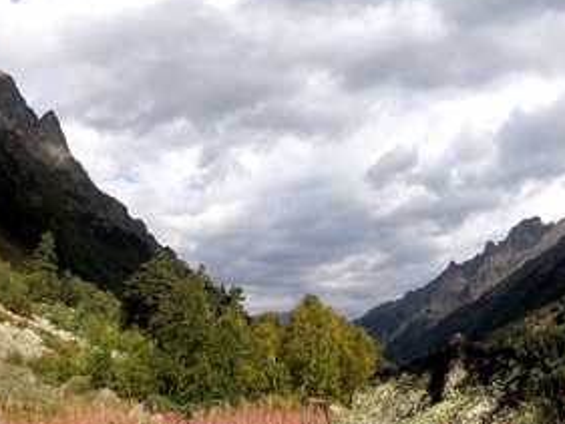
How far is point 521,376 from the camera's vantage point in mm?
7727

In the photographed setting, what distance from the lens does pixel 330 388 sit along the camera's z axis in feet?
88.2

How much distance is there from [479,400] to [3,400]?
1382 cm

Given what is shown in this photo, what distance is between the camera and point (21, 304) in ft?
187

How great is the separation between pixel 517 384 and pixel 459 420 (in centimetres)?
84

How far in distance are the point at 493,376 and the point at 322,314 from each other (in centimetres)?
3156

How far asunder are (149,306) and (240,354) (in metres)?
56.9

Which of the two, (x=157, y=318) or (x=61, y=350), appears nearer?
(x=157, y=318)

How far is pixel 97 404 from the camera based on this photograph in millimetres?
18556

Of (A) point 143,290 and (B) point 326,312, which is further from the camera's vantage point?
(A) point 143,290

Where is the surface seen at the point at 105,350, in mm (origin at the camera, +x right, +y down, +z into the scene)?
(-8421, 6623, 32069)

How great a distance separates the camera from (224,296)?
3041 inches

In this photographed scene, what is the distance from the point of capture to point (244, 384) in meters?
22.3

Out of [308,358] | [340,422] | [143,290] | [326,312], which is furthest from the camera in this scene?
[143,290]

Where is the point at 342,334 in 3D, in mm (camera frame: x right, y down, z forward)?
(3544, 7162, 38841)

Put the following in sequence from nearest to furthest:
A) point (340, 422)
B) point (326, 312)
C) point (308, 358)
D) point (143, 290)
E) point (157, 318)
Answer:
point (340, 422) → point (157, 318) → point (308, 358) → point (326, 312) → point (143, 290)

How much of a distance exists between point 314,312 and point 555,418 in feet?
104

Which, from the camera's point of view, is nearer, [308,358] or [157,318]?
[157,318]

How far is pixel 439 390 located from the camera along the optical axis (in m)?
8.30

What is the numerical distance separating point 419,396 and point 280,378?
672 inches

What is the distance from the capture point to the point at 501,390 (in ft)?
25.0

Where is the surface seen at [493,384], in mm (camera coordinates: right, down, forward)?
(2486, 2034, 7783)

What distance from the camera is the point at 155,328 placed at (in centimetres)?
2312
